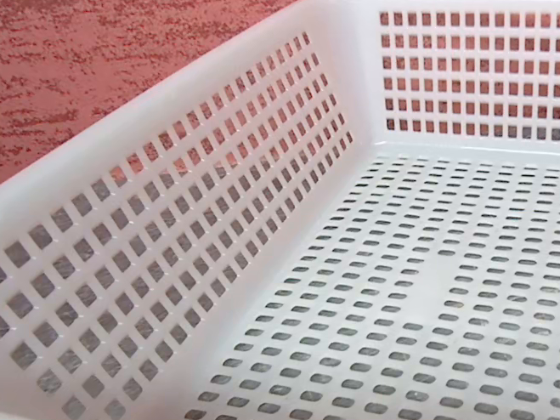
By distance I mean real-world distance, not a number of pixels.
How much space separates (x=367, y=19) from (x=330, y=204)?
126 mm

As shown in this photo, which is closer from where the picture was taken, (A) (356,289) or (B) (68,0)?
(A) (356,289)

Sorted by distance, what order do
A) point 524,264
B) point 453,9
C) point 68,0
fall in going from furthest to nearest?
point 68,0 → point 453,9 → point 524,264

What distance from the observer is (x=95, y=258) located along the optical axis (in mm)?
274

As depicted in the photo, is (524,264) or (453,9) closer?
(524,264)

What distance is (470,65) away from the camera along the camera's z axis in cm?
38.4

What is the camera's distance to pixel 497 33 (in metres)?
0.36

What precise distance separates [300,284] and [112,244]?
0.318ft

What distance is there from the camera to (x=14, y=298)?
258mm

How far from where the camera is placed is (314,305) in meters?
0.31

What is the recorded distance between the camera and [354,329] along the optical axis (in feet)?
0.95

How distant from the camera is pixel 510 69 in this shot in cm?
37.0

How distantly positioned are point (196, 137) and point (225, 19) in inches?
6.46

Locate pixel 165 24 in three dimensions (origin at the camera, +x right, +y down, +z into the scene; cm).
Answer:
(-7.2, -12.2, 46.6)

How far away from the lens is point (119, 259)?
28.7 centimetres

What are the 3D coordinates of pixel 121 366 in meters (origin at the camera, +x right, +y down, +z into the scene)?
(-0.061, 0.062, 0.276)

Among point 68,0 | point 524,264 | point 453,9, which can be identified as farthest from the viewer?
point 68,0

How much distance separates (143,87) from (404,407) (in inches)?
13.16

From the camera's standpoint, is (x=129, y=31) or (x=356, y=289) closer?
(x=356, y=289)

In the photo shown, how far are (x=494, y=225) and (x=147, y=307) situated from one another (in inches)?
7.37

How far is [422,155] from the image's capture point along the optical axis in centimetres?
41.1

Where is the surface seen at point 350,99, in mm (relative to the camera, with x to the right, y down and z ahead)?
(52, -72, 414)

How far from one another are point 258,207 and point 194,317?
0.07 m
